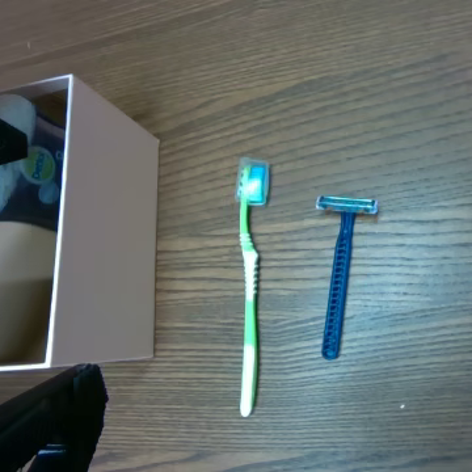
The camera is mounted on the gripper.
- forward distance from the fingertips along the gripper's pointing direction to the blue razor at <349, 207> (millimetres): 213
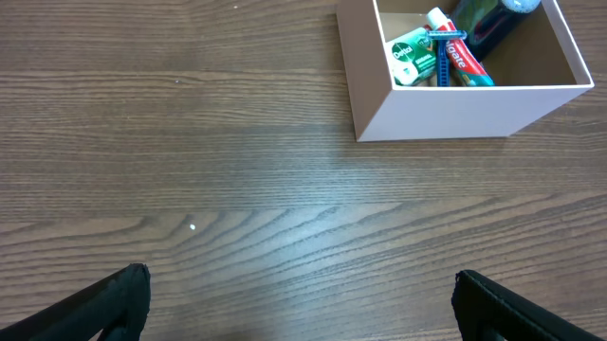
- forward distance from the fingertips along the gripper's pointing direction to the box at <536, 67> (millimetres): 261
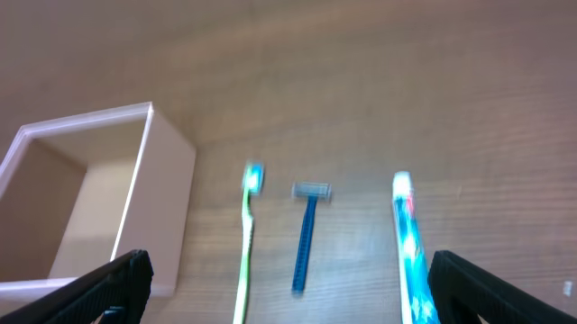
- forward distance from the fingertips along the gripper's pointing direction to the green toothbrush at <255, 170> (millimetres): 261
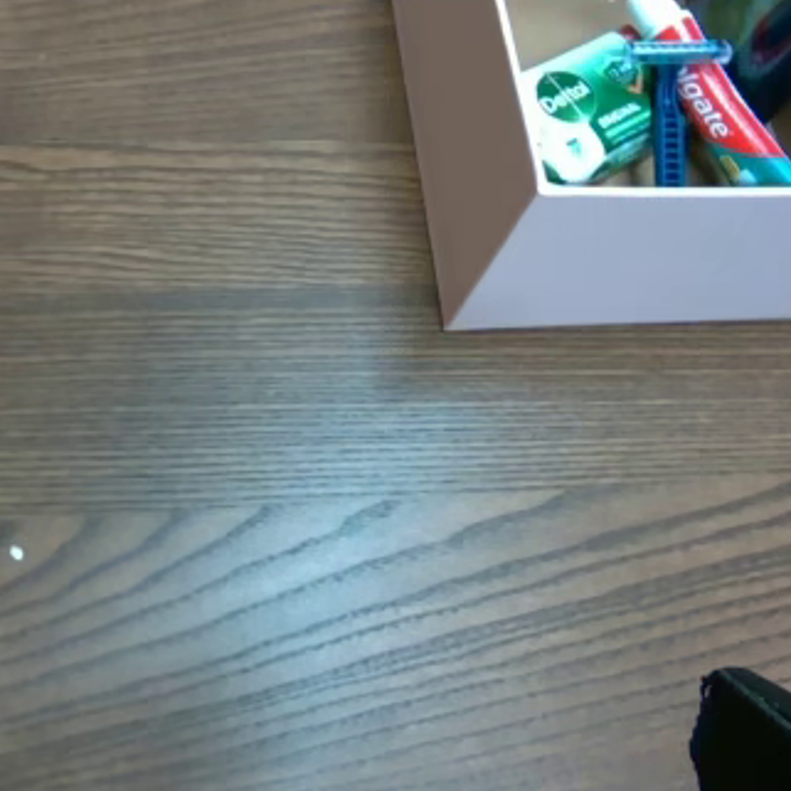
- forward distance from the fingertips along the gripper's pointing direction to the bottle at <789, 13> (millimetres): 286
